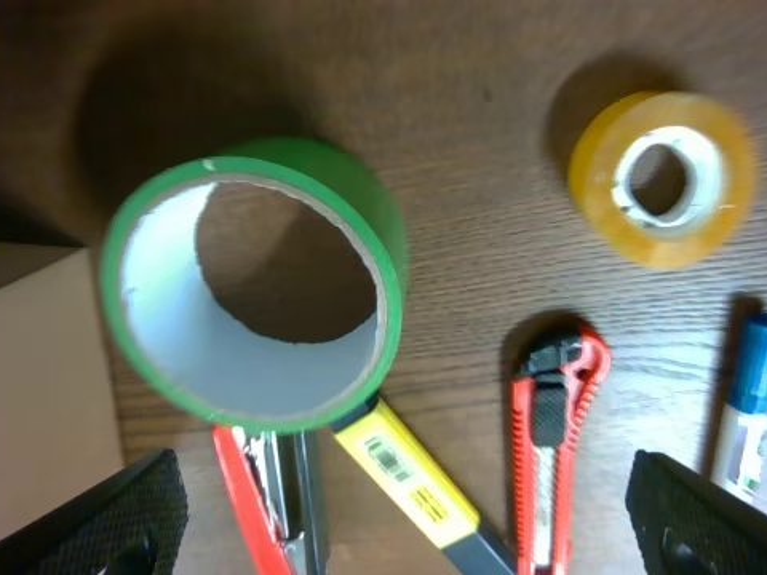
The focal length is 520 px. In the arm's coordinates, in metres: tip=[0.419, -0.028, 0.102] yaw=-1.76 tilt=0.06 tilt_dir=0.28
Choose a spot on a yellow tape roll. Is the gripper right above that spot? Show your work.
Yellow tape roll: pixel (679, 120)
Spot straight below the gripper: (420, 269)
Gap right in the picture ≈ 0.079 m
Gap up in the picture ≈ 0.057 m
Picture right, in the arm's axes = (cos(yaw), sin(yaw)) = (cos(-1.76), sin(-1.76)) = (-0.188, -0.982)
Picture up, in the arm's axes = (-sin(yaw), cos(yaw)) = (0.982, -0.188)
Move = gap right × picture right + gap up × picture up = 0.079 × (-0.188, -0.982) + 0.057 × (0.982, -0.188) = (0.041, -0.088) m
New position = tip + move = (0.419, -0.028) + (0.041, -0.088) = (0.460, -0.116) m
Length of the move = √(0.041² + (-0.088)²) = 0.097 m
Lined up (within 0.02 m)? 0.097 ≥ 0.02, so no
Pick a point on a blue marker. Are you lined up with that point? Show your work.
Blue marker: pixel (747, 420)
Spot straight below the gripper: (420, 269)
Gap right in the picture ≈ 0.130 m
Gap up in the picture ≈ -0.057 m
Picture right, in the arm's axes = (cos(yaw), sin(yaw)) = (cos(-1.76), sin(-1.76)) = (-0.188, -0.982)
Picture up, in the arm's axes = (-sin(yaw), cos(yaw)) = (0.982, -0.188)
Move = gap right × picture right + gap up × picture up = 0.130 × (-0.188, -0.982) + (-0.057) × (0.982, -0.188) = (-0.080, -0.117) m
New position = tip + move = (0.419, -0.028) + (-0.080, -0.117) = (0.339, -0.145) m
Length of the move = √((-0.080)² + (-0.117)²) = 0.142 m
Lined up (within 0.02 m)? 0.142 ≥ 0.02, so no
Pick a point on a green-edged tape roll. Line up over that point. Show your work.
Green-edged tape roll: pixel (253, 382)
Spot straight below the gripper: (420, 269)
Gap right in the picture ≈ -0.058 m
Gap up in the picture ≈ -0.031 m
Picture right, in the arm's axes = (cos(yaw), sin(yaw)) = (cos(-1.76), sin(-1.76)) = (-0.188, -0.982)
Picture up, in the arm's axes = (-sin(yaw), cos(yaw)) = (0.982, -0.188)
Move = gap right × picture right + gap up × picture up = -0.058 × (-0.188, -0.982) + (-0.031) × (0.982, -0.188) = (-0.020, 0.063) m
New position = tip + move = (0.419, -0.028) + (-0.020, 0.063) = (0.399, 0.035) m
Length of the move = √((-0.020)² + 0.063²) = 0.066 m
Lined up before the move (within 0.02 m)? 0.066 ≥ 0.02, so no
